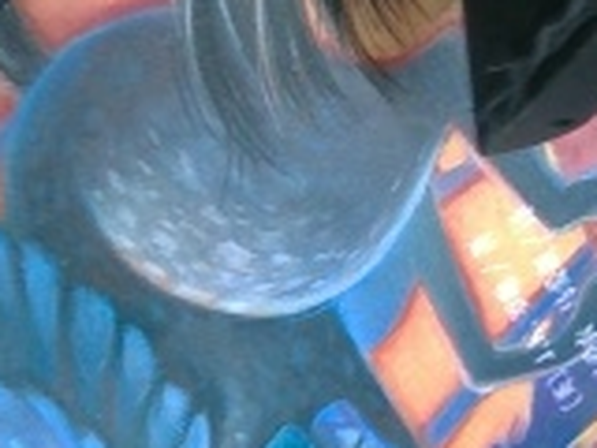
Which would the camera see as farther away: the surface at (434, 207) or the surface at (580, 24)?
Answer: The surface at (434, 207).
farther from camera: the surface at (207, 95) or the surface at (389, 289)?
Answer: The surface at (389, 289).
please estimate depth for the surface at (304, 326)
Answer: 116 mm.
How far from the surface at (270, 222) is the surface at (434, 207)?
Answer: 23 mm.
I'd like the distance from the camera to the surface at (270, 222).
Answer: 107 mm.
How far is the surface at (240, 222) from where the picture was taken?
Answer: 106 mm.
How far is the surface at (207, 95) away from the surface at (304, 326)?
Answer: 37 mm.
